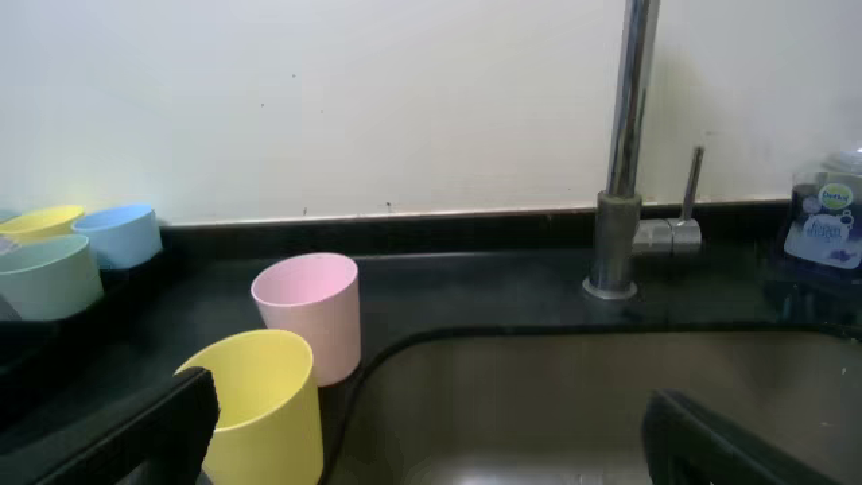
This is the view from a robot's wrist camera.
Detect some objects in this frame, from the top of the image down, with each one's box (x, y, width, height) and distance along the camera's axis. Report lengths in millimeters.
- metal faucet: [583, 0, 121, 299], 396 mm
- dish soap bottle: [783, 148, 79, 136], 406 mm
- light blue cup: [71, 205, 91, 64], 460 mm
- yellow cup: [0, 205, 84, 39], 482 mm
- light green cup: [0, 236, 104, 85], 385 mm
- black tray: [0, 251, 176, 179], 351 mm
- pink cup: [251, 253, 110, 134], 354 mm
- yellow cup: [176, 330, 147, 155], 205 mm
- stainless steel sink: [327, 331, 535, 154], 338 mm

